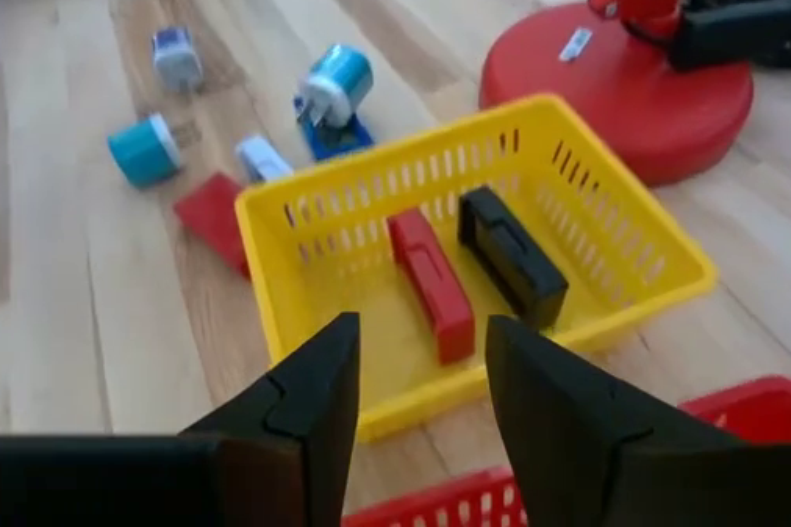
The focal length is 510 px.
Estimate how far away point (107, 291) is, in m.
0.266
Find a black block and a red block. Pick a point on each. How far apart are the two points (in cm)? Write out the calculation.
Black block: pixel (511, 254), depth ≈ 21.2 cm
Red block: pixel (433, 283), depth ≈ 20.6 cm
Difference in the image plane ≈ 3.5 cm
Depth difference = 21.2 − 20.6 = 0.6 cm
Total distance = √(difference in the image plane² + depth difference²) = √(3.5² + 0.6²) = 3.6 cm
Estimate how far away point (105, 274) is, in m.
0.273
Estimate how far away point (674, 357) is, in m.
0.214
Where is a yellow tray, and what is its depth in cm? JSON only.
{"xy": [504, 141], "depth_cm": 24.1}
